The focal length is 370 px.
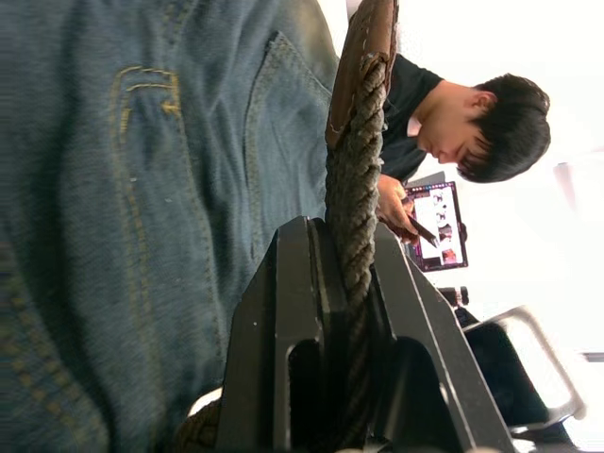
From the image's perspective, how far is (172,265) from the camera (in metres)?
0.147

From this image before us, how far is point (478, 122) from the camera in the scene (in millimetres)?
831

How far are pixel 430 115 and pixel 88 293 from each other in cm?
89.5

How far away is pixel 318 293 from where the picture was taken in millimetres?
63

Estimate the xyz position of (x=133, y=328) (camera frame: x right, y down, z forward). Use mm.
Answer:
(-56, 36, 126)

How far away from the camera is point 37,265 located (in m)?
0.103

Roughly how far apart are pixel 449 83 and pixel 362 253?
0.951 metres

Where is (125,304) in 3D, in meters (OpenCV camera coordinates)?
(-0.059, 0.027, 0.126)

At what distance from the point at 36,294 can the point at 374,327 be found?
9.4cm

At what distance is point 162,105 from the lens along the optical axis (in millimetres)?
151

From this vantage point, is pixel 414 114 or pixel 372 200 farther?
pixel 414 114

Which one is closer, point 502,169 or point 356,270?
point 356,270

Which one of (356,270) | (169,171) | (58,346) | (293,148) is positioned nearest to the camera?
(356,270)

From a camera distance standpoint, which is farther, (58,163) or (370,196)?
(58,163)

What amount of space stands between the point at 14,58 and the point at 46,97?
0.038 feet

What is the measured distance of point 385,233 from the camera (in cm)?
7.4

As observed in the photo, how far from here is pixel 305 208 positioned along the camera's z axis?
0.299 metres

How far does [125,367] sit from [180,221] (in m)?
0.060

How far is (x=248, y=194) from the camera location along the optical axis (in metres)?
0.213

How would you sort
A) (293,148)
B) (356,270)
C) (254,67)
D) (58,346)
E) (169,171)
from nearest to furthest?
(356,270)
(58,346)
(169,171)
(254,67)
(293,148)

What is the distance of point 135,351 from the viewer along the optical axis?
0.410 feet

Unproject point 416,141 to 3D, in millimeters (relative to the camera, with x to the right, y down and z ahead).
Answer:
(283, -201, 902)

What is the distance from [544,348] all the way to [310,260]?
0.127 meters
